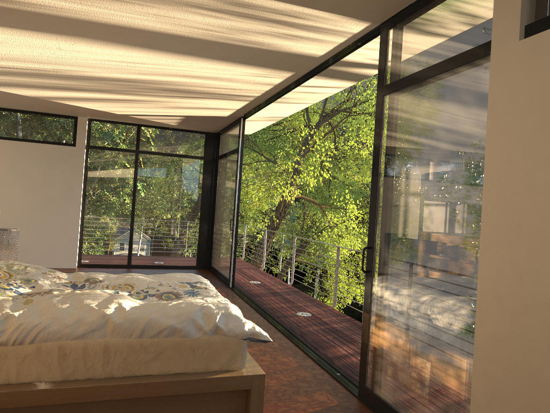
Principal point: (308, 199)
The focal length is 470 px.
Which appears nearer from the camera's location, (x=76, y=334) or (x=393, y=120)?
(x=76, y=334)

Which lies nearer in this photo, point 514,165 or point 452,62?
point 514,165

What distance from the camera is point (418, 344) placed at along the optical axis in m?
2.55

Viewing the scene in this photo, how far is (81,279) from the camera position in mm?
3443

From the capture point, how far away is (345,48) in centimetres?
367

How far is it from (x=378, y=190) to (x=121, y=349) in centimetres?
176

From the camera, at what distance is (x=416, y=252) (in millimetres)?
2624

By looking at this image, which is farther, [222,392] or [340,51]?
[340,51]

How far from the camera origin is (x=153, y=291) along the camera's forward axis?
10.8 ft

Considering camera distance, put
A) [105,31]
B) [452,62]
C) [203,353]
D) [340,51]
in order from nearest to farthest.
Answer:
[452,62] → [203,353] → [105,31] → [340,51]

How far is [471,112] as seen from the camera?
7.47 ft

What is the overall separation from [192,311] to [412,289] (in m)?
1.26

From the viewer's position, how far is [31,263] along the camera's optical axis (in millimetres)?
7525

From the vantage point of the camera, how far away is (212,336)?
2695 millimetres

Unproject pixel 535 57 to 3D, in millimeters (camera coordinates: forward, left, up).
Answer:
(1900, -909, 568)

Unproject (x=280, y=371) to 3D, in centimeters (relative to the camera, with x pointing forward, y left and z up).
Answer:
(354, 21, -128)

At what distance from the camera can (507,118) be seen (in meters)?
2.02

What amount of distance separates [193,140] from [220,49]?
17.3 ft

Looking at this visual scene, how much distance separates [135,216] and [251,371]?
20.0 feet

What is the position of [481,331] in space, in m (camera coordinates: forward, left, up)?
(2.07, -0.76, -0.58)

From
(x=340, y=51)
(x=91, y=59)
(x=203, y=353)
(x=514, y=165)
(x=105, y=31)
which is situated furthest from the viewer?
(x=340, y=51)

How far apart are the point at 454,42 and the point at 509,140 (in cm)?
72

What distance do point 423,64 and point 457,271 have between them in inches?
46.4
